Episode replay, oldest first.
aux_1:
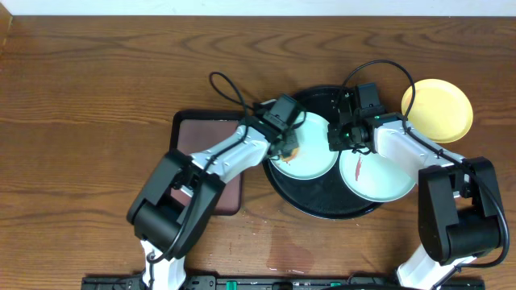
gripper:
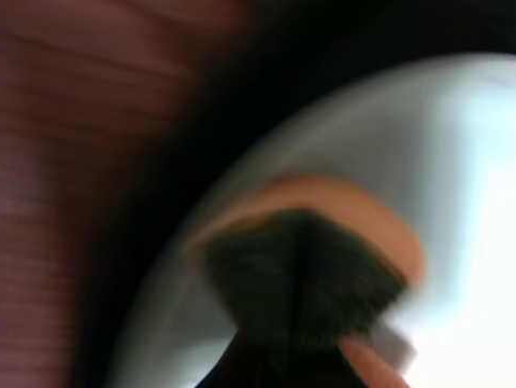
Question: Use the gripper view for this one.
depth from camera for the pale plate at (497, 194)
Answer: The depth of the pale plate at (497, 194) is 4.1 inches.

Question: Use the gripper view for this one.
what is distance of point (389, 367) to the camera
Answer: As far as I can tell, point (389, 367) is 4.4 inches from the camera.

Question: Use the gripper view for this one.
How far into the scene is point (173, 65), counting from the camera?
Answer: The estimated depth of point (173, 65) from the camera is 3.4 inches.

